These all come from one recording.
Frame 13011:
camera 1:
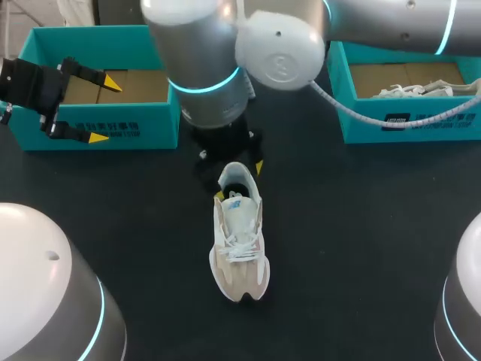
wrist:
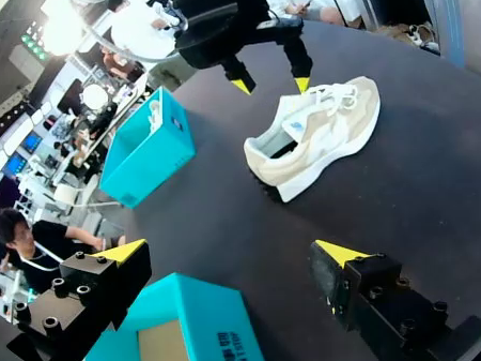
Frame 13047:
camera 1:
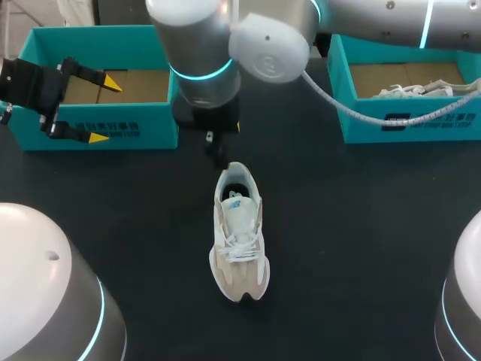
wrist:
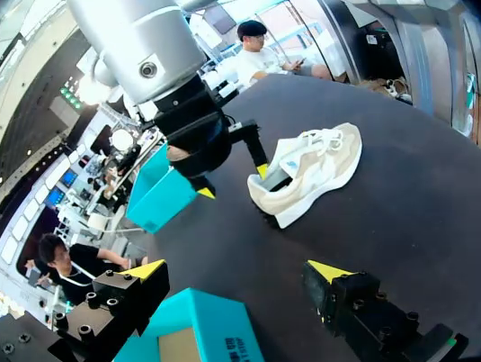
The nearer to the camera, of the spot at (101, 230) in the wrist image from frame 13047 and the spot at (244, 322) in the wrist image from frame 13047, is the spot at (244, 322) in the wrist image from frame 13047.
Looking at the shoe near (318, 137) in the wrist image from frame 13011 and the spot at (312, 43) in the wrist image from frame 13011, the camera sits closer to the shoe near (318, 137) in the wrist image from frame 13011.
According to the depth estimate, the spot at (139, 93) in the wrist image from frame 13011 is 77 in from the camera.
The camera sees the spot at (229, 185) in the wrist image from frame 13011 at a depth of 20 in.
